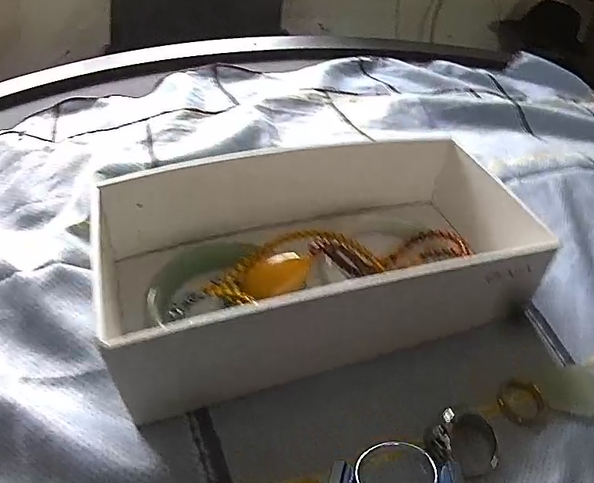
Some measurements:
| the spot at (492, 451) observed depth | 6.0 in |
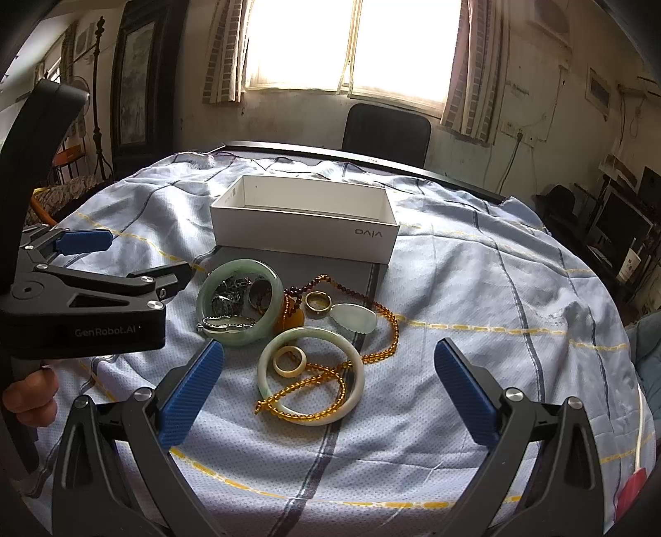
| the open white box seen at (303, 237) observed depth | 9.5 in |
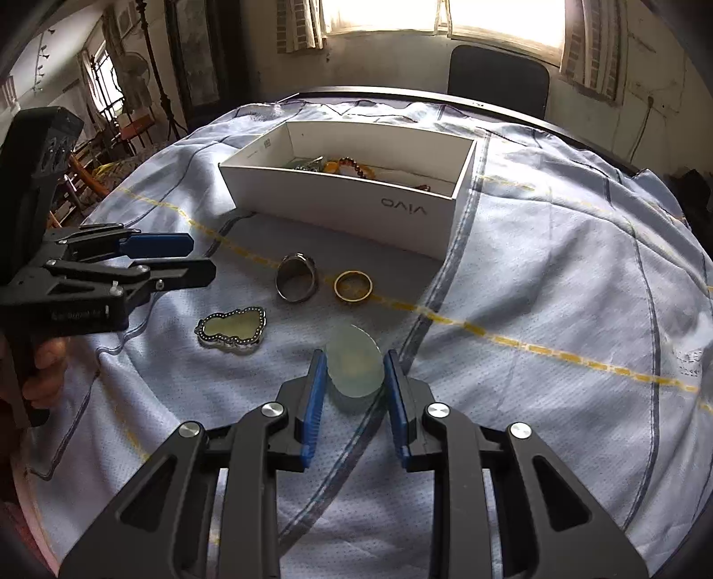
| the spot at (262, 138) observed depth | 8.5 in |
